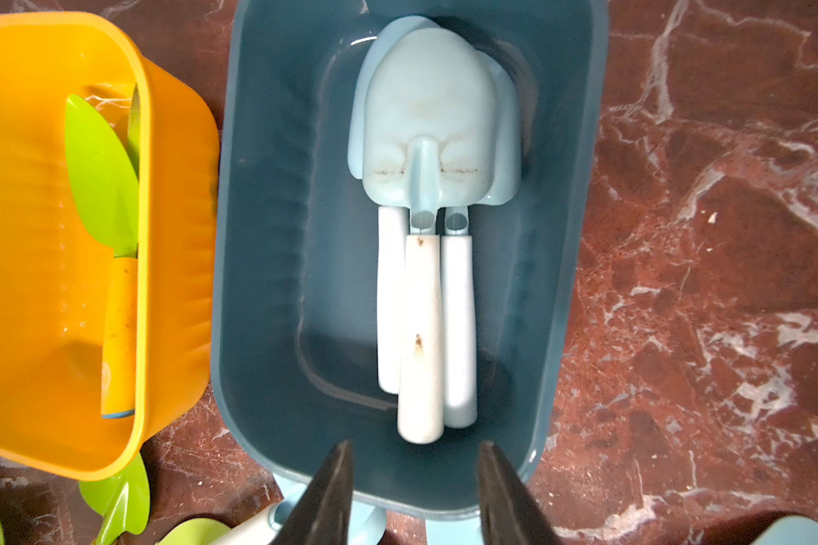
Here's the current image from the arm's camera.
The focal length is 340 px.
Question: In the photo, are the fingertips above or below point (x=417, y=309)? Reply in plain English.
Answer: The fingertips appear below point (x=417, y=309) in the photo.

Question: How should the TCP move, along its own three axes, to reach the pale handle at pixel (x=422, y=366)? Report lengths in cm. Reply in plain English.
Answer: Using the gripper's own axes, the move from the fingertips to the pale handle at pixel (x=422, y=366) is 0.3 centimeters right, 3.4 centimeters down and 7.2 centimeters forward.

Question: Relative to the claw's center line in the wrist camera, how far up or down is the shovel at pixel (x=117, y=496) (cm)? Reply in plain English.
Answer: Aligning the fingers with the shovel at pixel (x=117, y=496), as seen in the wrist camera, takes a vertical move of 18.7 centimeters down.

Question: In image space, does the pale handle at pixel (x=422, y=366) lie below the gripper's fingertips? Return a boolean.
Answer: False.

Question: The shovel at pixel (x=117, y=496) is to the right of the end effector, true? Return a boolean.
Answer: False

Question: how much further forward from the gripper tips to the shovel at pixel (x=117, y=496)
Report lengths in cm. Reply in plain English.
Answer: Depth-wise, along the approach, the shovel at pixel (x=117, y=496) lies in front of the fingers by 9.8 centimeters.

